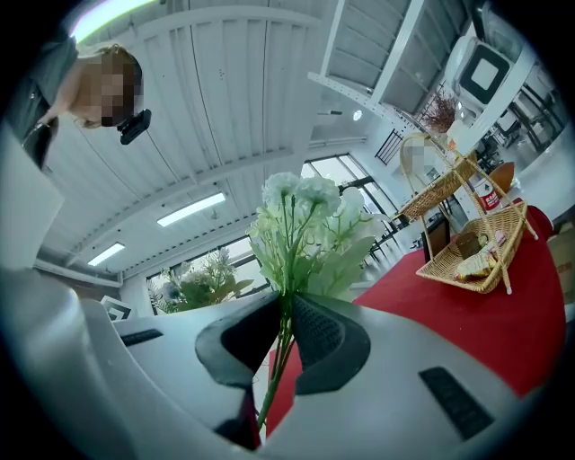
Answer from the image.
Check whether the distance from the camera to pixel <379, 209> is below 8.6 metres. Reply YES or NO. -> YES
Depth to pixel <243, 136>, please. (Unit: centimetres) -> Depth: 169.6 centimetres.
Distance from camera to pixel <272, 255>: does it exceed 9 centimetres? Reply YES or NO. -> YES
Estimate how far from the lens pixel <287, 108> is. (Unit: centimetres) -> Roughly 158.8 centimetres.
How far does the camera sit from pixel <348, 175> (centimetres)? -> It's 517.7 centimetres away.
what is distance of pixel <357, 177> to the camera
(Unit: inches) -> It's about 203.8 inches away.
